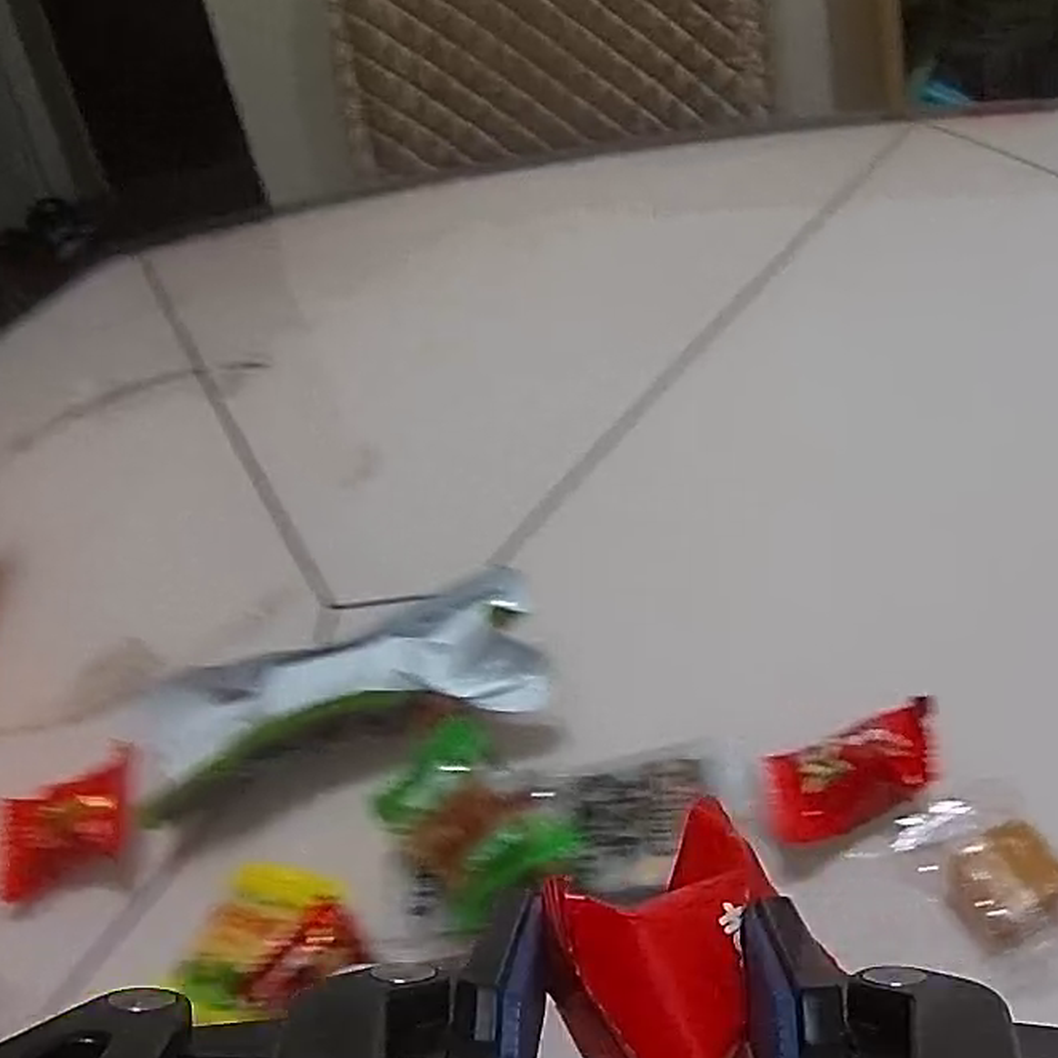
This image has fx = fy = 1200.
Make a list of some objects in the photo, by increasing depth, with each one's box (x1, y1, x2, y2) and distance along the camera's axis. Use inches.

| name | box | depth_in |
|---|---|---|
| green wrapped candy | [372, 716, 582, 927] | 9.4 |
| silver snack packet | [531, 745, 721, 901] | 10.0 |
| yellow snack packet | [169, 863, 371, 1024] | 10.1 |
| silver snack packet | [133, 567, 551, 823] | 12.1 |

